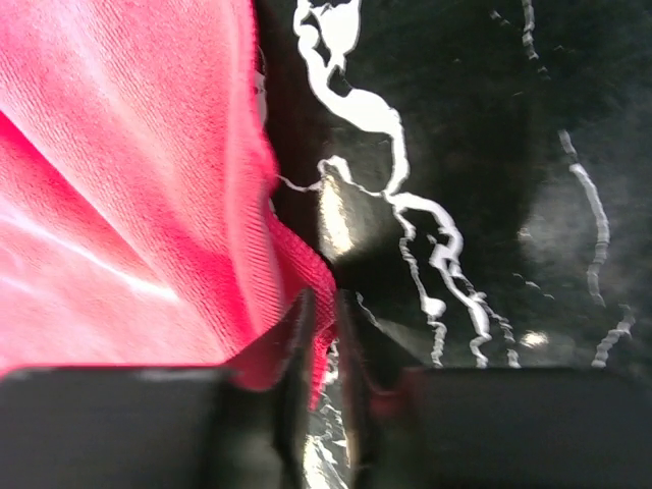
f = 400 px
Which is the far one, pixel 464,341 or pixel 534,105? pixel 464,341
Estimate depth: pixel 380,137. Give it in cm. Number only. 13
Roughly how far is pixel 464,341 from pixel 320,219 in the actual scene, in cm? Number only. 7
